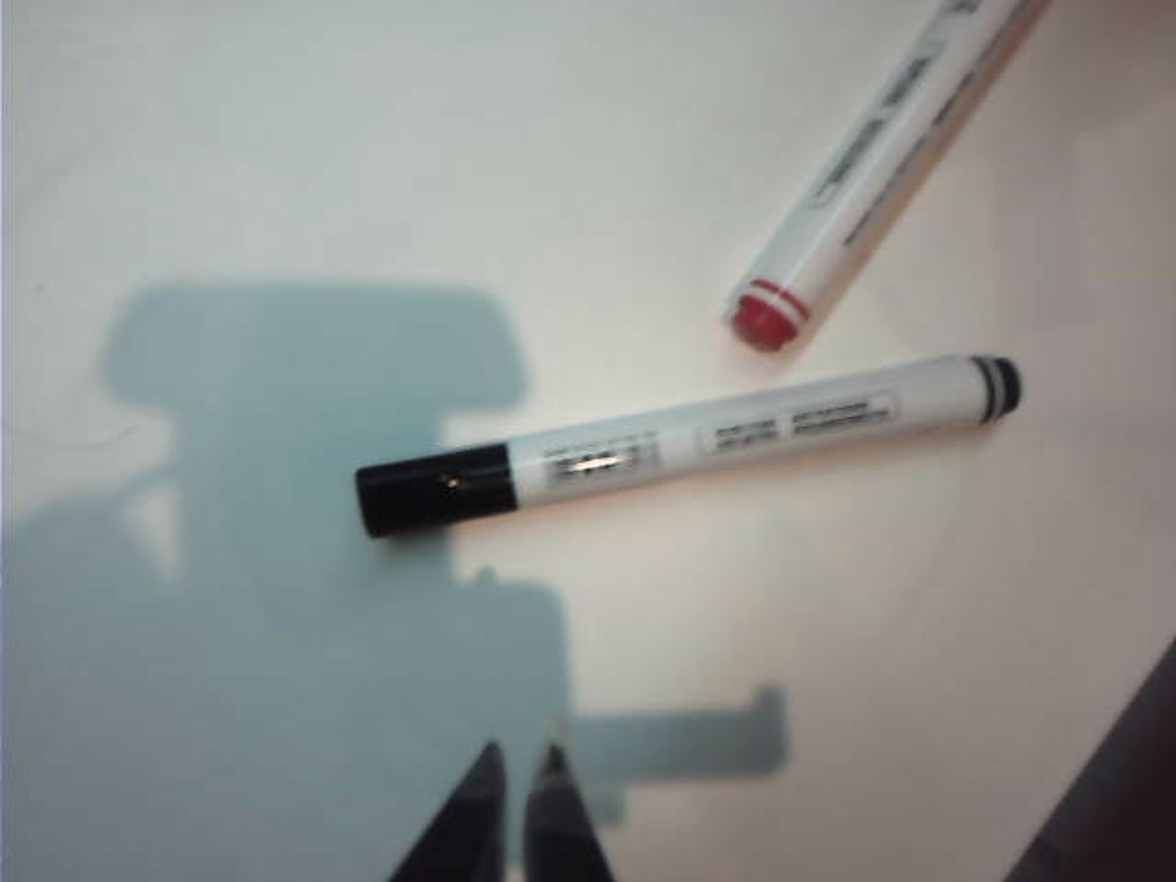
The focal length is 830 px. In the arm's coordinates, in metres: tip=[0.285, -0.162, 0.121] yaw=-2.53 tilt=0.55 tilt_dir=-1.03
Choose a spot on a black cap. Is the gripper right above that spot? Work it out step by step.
Black cap: pixel (430, 491)
Spot straight below the gripper: (542, 632)
Gap right in the image ≈ -0.024 m
Gap up in the image ≈ 0.030 m
Image right, in the arm's axes = (cos(yaw), sin(yaw)) = (cos(-2.53), sin(-2.53)) = (-0.819, -0.574)
Image up, in the arm's axes = (-sin(yaw), cos(yaw)) = (0.574, -0.819)
Move = gap right × image right + gap up × image up = -0.024 × (-0.819, -0.574) + 0.030 × (0.574, -0.819) = (0.037, -0.011) m
Goal = tip + move = (0.285, -0.162) + (0.037, -0.011) = (0.322, -0.173) m
Length of the move = √(0.037² + (-0.011)²) = 0.039 m
Lined up (within 0.02 m)? 0.039 ≥ 0.02, so no
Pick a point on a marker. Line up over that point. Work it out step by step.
Marker: pixel (952, 390)
Spot straight below the gripper: (542, 632)
Gap right in the image ≈ 0.087 m
Gap up in the image ≈ 0.056 m
Image right, in the arm's axes = (cos(yaw), sin(yaw)) = (cos(-2.53), sin(-2.53)) = (-0.819, -0.574)
Image up, in the arm's axes = (-sin(yaw), cos(yaw)) = (0.574, -0.819)
Move = gap right × image right + gap up × image up = 0.087 × (-0.819, -0.574) + 0.056 × (0.574, -0.819) = (-0.039, -0.096) m
Goal = tip + move = (0.285, -0.162) + (-0.039, -0.096) = (0.246, -0.258) m
Length of the move = √((-0.039)² + (-0.096)²) = 0.104 m
Already lined up (within 0.02 m)? 0.104 ≥ 0.02, so no
